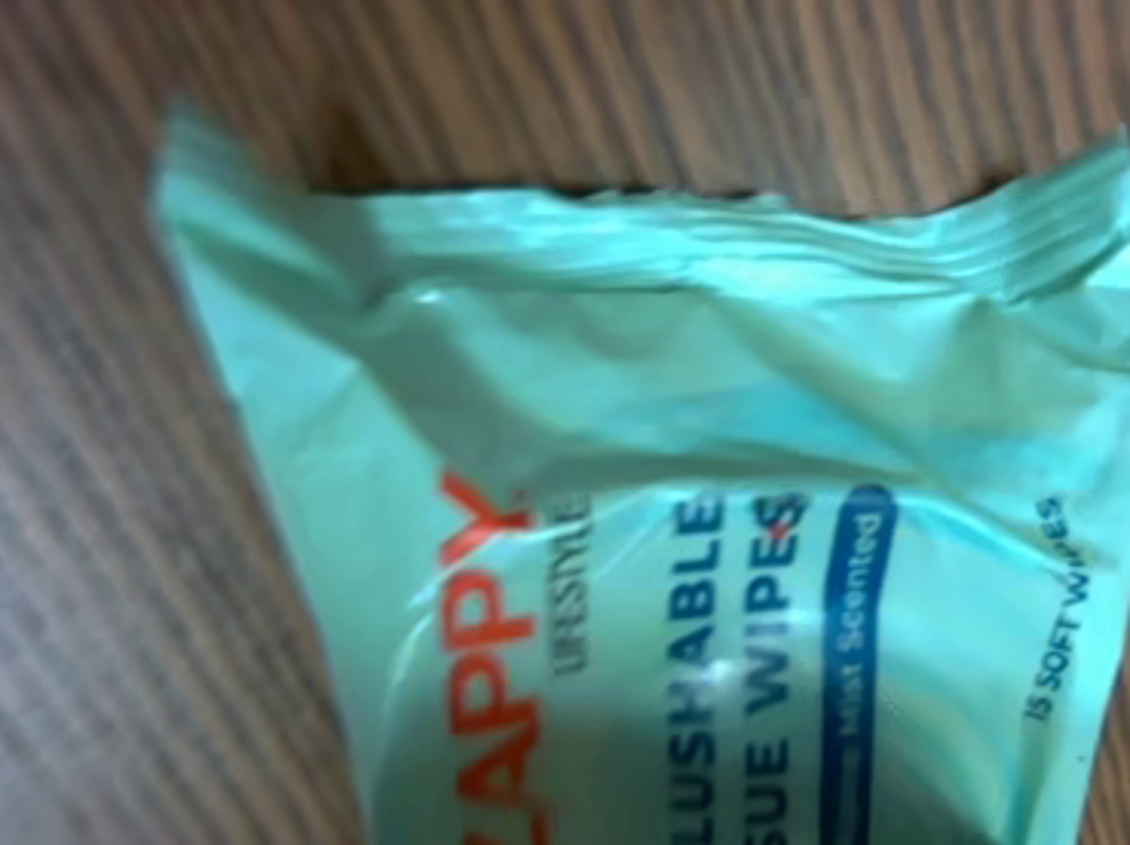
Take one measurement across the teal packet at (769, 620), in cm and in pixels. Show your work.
Actual size ≈ 6.7 cm
Edges: (315, 609), (1123, 630)
Apparent size = √((1123 - 315)² + (630 - 609)²) = 808 px
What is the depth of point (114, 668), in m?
0.093
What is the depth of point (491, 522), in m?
0.069
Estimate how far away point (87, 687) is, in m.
0.093
